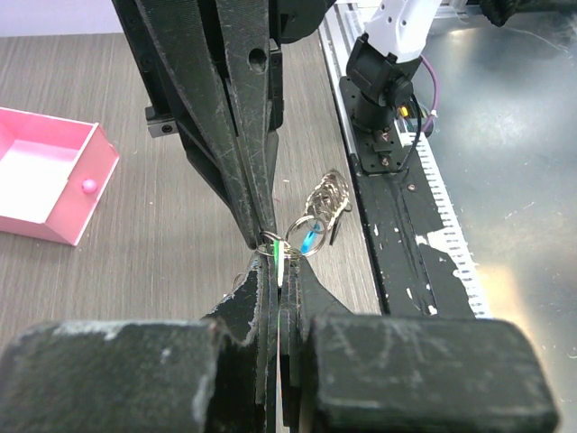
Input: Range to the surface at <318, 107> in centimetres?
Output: 58.5
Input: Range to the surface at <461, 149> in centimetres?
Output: 55.3
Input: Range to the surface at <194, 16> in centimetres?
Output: 12.9
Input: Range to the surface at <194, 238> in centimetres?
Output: 47.4
